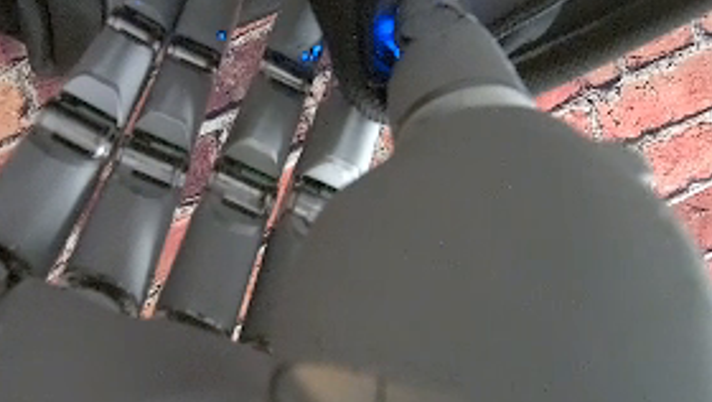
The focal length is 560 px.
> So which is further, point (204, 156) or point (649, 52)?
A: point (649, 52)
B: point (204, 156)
A: point (649, 52)
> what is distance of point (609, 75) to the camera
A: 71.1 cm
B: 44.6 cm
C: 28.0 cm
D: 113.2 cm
A: 71.1 cm
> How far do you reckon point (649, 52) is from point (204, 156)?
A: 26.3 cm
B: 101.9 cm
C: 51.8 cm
C: 51.8 cm
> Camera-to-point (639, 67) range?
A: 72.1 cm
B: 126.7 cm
A: 72.1 cm
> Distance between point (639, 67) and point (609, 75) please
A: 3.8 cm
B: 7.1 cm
A: 3.8 cm
